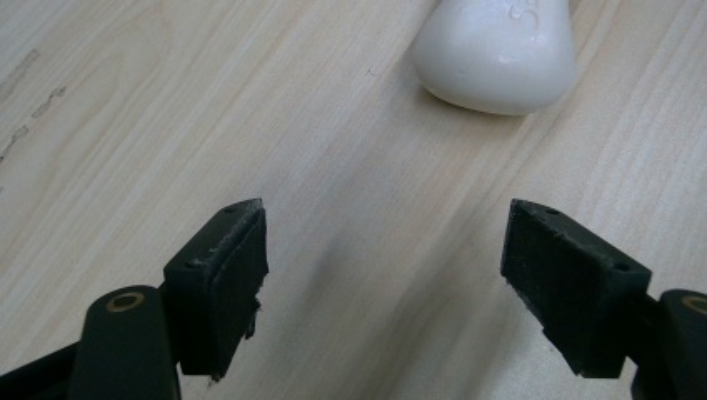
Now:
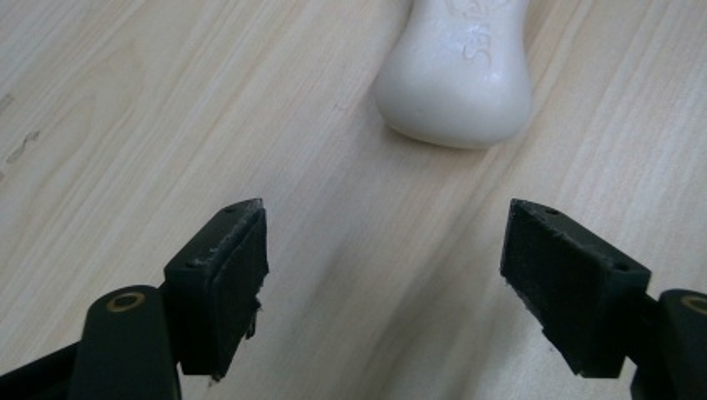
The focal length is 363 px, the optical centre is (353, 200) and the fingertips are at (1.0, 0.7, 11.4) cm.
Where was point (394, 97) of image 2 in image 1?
[434, 57]
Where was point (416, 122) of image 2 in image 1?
[455, 84]
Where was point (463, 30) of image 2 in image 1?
out of view
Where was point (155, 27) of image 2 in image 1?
out of view
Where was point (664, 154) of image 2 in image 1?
[705, 129]
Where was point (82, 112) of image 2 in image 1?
[109, 69]
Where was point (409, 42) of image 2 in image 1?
[452, 2]
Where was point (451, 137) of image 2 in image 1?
[490, 101]
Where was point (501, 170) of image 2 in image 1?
[536, 141]
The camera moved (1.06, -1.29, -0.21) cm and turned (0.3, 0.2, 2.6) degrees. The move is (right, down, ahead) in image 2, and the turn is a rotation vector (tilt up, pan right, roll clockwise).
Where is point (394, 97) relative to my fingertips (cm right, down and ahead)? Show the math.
Same point in image 1: (434, 57)
Lens distortion: small
With the camera's turn undone = (434, 57) rotated by (-0.3, -0.2, -2.6) degrees = (426, 56)
Shift in y = 56 - 97 = -41 px
Pixels from centre = 56 - 200 = -144 px
Depth = (focal length × move down - pixels from centre × move ahead) / shift = (363 × (-1.29) - (-144) × (-0.21)) / (-41) = (-468.27 - 30.24) / (-41) = -498.51 / (-41) = 12.2 cm
Right of the camera = (x - centre x) × depth / focal length = (394 - 353) × 12.2 / 363 = 1.4 cm
Down from the camera = (y - centre y) × depth / focal length = (97 - 200) × 12.2 / 363 = -3.5 cm
From the fingertips = (right, down, depth) - fingertips = (1.4, -3.5, 12.2) - (1.0, 0.7, 11.4) = (0.4, -4.2, 0.8) cm
Between the fingers? no
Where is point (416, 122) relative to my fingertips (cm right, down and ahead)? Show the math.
Same point in image 1: (455, 84)
Lens distortion: small
With the camera's turn undone = (455, 84) rotated by (-0.3, -0.2, -2.6) degrees = (448, 82)
Shift in y = 82 - 122 = -40 px
Pixels from centre = 82 - 200 = -118 px
Depth = (focal length × move down - pixels from centre × move ahead) / shift = (363 × (-1.29) - (-118) × (-0.21)) / (-40) = (-468.27 - 24.78) / (-40) = -493.05 / (-40) = 12.3 cm
Right of the camera = (x - centre x) × depth / focal length = (416 - 353) × 12.3 / 363 = 2.1 cm
Down from the camera = (y - centre y) × depth / focal length = (122 - 200) × 12.3 / 363 = -2.6 cm
From the fingertips = (right, down, depth) - fingertips = (2.1, -2.6, 12.3) - (1.0, 0.7, 11.4) = (1.1, -3.3, 0.9) cm
Between the fingers? no
